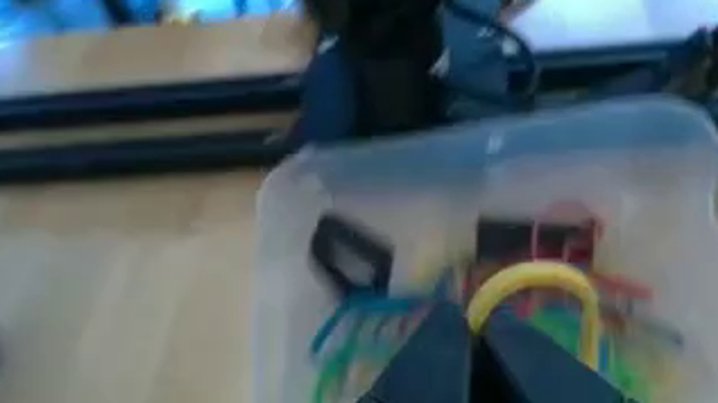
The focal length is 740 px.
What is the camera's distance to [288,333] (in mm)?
364

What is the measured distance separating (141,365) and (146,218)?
10.5 centimetres

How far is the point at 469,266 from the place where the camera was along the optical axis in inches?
13.81

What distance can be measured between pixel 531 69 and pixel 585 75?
0.035 m

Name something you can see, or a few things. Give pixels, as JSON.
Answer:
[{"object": "yellow rubber band", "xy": [528, 295]}]

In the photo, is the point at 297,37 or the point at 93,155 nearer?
the point at 93,155

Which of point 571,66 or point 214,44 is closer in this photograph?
point 571,66

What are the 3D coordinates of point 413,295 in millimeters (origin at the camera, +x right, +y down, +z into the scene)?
(26, 45, 353)

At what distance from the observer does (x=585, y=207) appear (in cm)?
38.3

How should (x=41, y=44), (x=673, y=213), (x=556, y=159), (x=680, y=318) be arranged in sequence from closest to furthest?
(x=680, y=318), (x=673, y=213), (x=556, y=159), (x=41, y=44)

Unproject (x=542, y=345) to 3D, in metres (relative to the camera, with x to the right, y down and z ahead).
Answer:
(0.022, 0.017, 0.087)

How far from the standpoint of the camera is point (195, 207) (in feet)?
1.453

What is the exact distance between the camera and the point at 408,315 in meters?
0.349

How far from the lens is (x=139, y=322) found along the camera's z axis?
388mm

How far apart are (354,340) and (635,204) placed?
158 millimetres

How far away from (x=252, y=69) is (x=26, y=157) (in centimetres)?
15.9

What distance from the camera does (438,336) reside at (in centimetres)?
9.1

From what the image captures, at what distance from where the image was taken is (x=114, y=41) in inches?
22.69
